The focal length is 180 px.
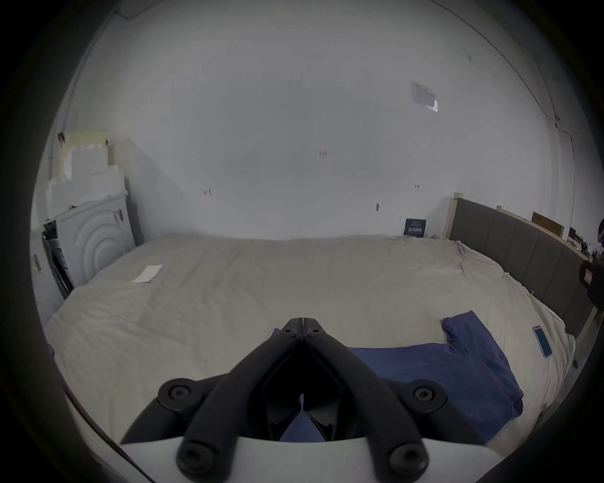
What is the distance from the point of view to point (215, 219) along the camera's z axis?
3.136 ft

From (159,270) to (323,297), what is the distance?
64.3 cm

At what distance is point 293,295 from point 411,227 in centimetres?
92.7

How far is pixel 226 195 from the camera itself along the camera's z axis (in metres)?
0.910

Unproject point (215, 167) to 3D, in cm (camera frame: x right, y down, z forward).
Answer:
(-47.6, -40.7, 85.0)

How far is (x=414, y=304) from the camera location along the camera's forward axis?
1.469 ft

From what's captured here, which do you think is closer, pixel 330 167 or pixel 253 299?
pixel 253 299

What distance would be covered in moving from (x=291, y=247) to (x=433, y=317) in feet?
2.142

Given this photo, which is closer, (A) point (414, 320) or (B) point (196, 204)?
(A) point (414, 320)

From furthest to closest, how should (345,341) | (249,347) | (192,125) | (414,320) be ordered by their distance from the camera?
1. (192,125)
2. (414,320)
3. (345,341)
4. (249,347)

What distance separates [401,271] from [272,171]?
2.528 feet

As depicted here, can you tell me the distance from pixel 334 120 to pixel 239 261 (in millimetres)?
836

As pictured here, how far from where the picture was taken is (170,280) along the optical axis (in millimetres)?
516

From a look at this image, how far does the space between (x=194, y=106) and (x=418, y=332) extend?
1399mm

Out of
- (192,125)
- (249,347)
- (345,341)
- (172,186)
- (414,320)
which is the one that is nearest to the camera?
(249,347)

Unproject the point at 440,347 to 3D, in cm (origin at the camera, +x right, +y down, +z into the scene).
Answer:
(31.3, 24.1, 27.7)

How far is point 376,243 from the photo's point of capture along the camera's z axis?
878 millimetres

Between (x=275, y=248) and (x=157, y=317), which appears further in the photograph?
(x=275, y=248)

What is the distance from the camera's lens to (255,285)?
1.795 feet

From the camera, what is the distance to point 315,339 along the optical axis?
8.1cm

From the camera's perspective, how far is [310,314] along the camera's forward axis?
43.6 centimetres

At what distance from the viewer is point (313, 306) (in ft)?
1.527

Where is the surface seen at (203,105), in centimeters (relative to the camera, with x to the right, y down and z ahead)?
(-55.6, -76.8, 70.2)
